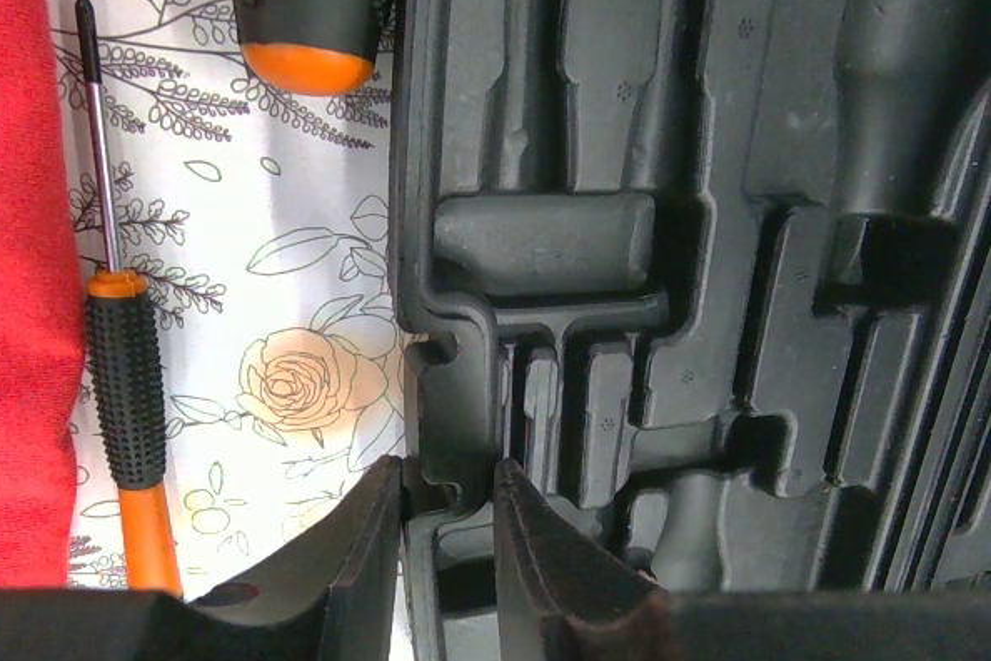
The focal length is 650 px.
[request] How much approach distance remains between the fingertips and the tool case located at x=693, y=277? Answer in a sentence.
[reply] The axial distance from the jaws to the tool case located at x=693, y=277 is 30 mm.
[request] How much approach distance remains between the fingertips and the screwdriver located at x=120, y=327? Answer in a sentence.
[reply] The axial distance from the jaws to the screwdriver located at x=120, y=327 is 9 mm.
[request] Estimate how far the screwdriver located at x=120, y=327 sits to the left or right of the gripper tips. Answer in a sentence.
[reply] Relative to the jaws, the side-to-side position of the screwdriver located at x=120, y=327 is 63 mm to the left.
